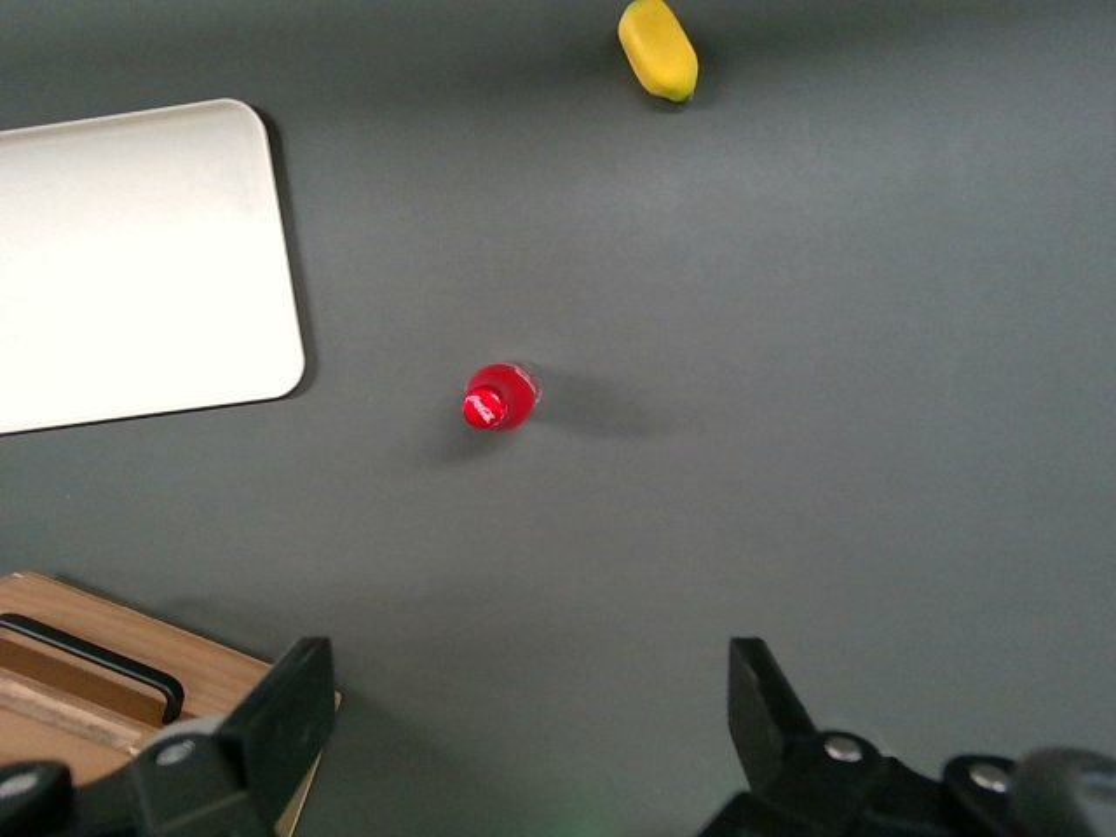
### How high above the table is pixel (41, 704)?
5.7 inches

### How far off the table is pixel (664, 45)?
1.9 inches

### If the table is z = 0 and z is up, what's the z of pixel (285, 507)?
0.0 inches

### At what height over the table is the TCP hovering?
18.7 inches

